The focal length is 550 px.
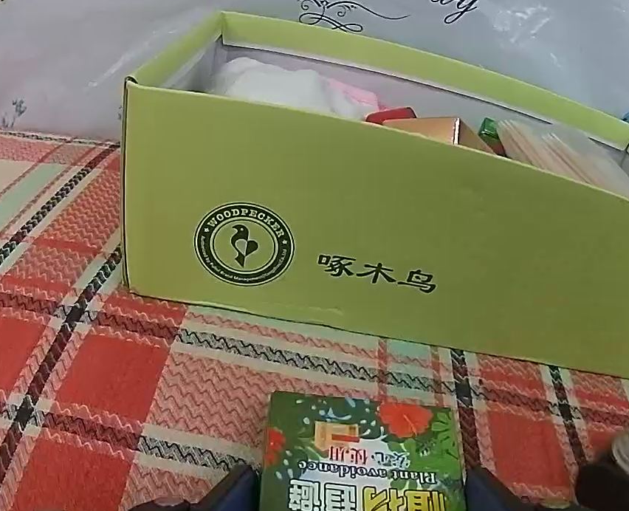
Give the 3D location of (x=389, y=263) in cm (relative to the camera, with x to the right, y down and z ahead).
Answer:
(2.7, 0.3, 20.1)

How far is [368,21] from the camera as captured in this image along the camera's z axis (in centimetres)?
30.9

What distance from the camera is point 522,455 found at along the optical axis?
18.4 centimetres

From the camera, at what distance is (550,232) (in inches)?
7.42

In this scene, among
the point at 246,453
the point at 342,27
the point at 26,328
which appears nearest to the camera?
the point at 246,453

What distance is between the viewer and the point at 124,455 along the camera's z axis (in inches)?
6.08

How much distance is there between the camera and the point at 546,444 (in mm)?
190

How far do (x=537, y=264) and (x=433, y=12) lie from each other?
0.18 m

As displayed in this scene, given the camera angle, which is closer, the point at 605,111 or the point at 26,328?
the point at 26,328

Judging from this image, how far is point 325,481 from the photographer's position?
13.7 centimetres

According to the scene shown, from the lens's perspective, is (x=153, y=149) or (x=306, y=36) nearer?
(x=153, y=149)

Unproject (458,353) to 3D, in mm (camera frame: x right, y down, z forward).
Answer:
(61, 41, 224)

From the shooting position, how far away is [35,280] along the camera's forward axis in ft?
0.68

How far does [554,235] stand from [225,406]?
0.13 meters

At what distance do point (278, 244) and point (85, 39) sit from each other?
0.23m

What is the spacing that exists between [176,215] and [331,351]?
7.8cm

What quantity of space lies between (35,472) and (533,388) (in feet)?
0.64

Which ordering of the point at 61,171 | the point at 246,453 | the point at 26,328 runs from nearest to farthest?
the point at 246,453
the point at 26,328
the point at 61,171

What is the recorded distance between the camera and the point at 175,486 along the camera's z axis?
5.91 inches

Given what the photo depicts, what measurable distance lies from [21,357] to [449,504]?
0.15 meters

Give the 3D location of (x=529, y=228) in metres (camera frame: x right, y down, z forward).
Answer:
(0.077, -0.011, 0.189)

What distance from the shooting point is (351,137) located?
17.3 centimetres

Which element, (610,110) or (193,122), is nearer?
(193,122)
